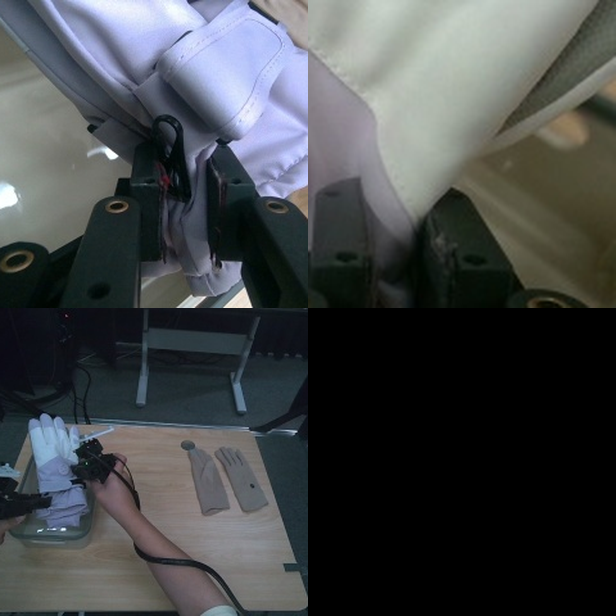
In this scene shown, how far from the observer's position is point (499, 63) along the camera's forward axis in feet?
0.289

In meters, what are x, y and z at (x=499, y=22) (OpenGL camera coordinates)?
(0.005, 0.020, -0.087)

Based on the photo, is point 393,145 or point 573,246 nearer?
point 393,145

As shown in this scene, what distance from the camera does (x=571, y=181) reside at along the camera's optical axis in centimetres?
26.2

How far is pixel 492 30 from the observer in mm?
88

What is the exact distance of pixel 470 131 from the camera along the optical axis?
9.3cm

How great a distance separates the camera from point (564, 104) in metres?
0.110

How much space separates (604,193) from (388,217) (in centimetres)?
17.2

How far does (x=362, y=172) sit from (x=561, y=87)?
0.041 meters

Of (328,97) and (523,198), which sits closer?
(328,97)

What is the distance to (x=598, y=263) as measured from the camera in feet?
0.896

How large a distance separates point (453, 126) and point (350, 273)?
0.033 meters

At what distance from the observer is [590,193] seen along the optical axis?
10.17 inches

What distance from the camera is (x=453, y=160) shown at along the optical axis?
0.313 ft

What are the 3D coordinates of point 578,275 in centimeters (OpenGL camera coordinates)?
(5.5, -6.0, -26.9)

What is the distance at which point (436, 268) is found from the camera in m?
0.084

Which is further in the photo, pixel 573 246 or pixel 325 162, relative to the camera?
pixel 573 246

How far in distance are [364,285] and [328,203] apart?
0.83 inches

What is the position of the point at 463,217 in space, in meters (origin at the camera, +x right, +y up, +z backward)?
(0.000, -0.011, -0.093)

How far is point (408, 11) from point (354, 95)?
0.054 ft
